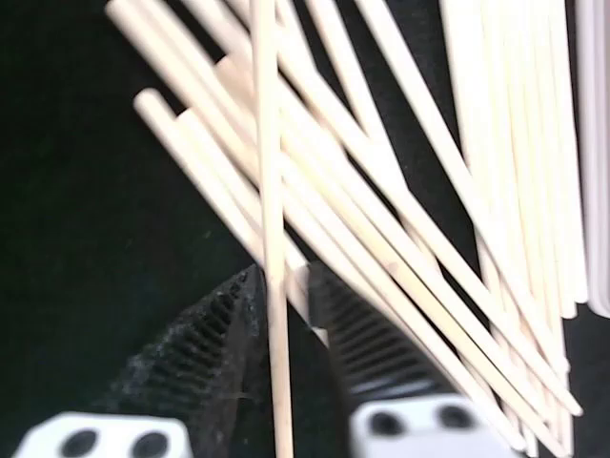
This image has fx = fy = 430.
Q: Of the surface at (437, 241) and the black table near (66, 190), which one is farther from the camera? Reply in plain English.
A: Of the black table near (66, 190) and the surface at (437, 241), the one sitting further away is the surface at (437, 241).
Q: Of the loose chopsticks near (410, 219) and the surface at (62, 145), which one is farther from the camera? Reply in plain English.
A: Of the surface at (62, 145) and the loose chopsticks near (410, 219), the one sitting further away is the loose chopsticks near (410, 219).
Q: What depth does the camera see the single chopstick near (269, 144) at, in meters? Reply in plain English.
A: The camera is separated from the single chopstick near (269, 144) by 0.119 meters.
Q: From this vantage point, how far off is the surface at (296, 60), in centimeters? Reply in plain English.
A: The camera is separated from the surface at (296, 60) by 11.7 centimeters.
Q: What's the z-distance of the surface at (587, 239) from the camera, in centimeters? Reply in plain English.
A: In this image, the depth of the surface at (587, 239) is roughly 15.1 centimeters.
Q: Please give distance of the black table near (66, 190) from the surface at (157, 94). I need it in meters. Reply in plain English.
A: The estimated distance from the surface at (157, 94) to the black table near (66, 190) is 0.036 meters.
